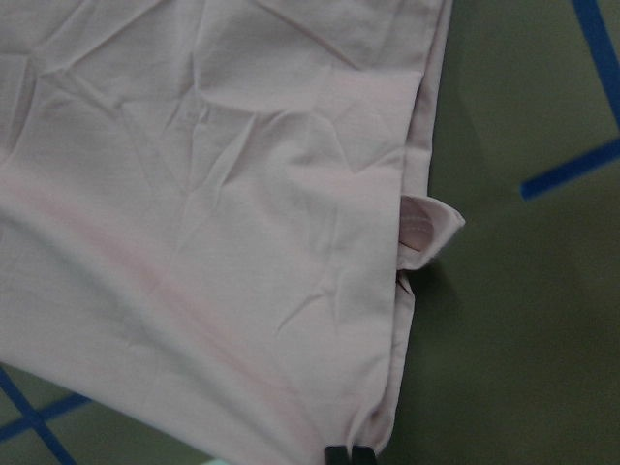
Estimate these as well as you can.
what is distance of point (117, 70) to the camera 235 millimeters
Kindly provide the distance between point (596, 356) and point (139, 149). 280 millimeters
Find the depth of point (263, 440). 212 millimeters
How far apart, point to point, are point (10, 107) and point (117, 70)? 66 millimeters
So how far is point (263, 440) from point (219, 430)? 26 millimeters
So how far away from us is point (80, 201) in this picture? 255 millimeters
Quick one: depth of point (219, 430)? 224 millimeters
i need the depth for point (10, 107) 244 millimeters
